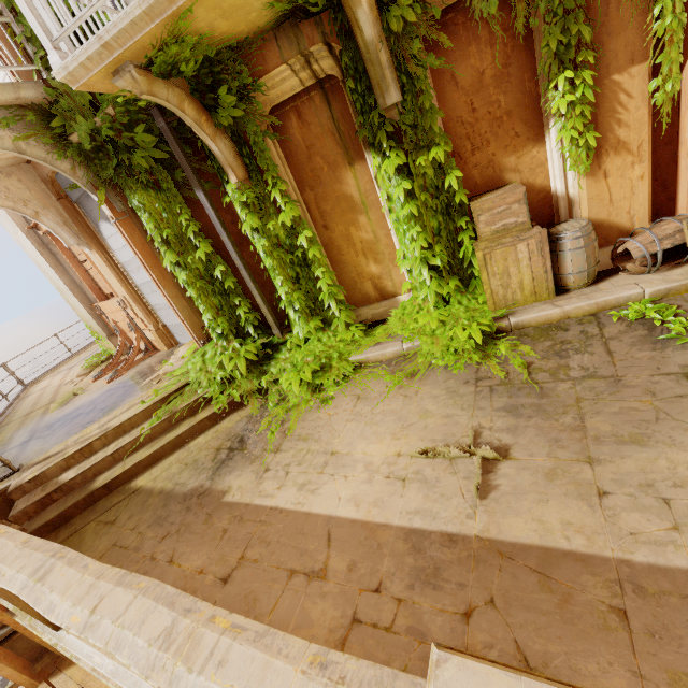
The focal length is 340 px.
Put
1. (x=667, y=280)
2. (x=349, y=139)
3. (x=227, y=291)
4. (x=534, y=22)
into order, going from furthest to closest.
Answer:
(x=227, y=291)
(x=349, y=139)
(x=667, y=280)
(x=534, y=22)

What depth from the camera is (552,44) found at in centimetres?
360

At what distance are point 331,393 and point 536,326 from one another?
2959 millimetres

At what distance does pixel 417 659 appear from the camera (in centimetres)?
218

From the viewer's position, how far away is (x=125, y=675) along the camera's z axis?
3172 millimetres

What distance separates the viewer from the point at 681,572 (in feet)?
6.70

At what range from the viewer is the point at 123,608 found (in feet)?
6.35

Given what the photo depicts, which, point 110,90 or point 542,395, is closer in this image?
point 542,395

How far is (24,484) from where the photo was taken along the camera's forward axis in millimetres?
5309

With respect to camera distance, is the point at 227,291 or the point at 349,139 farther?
the point at 227,291

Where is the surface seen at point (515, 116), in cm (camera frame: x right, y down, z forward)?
(220, -292, 442)

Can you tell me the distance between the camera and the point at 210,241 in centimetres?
588

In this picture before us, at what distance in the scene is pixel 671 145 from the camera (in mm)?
4270

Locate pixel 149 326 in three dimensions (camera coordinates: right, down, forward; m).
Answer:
(-4.79, -0.44, 8.49)

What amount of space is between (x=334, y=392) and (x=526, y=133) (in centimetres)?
433

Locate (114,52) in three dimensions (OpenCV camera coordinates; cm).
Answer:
(-218, -278, 327)

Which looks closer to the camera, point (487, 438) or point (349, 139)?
point (487, 438)

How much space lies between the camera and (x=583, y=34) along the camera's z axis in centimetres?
362

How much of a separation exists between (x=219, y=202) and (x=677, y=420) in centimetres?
642

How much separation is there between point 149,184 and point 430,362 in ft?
16.8

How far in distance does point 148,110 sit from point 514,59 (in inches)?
191

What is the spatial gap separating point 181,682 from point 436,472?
7.88ft

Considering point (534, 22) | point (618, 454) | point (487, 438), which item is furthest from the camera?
point (534, 22)
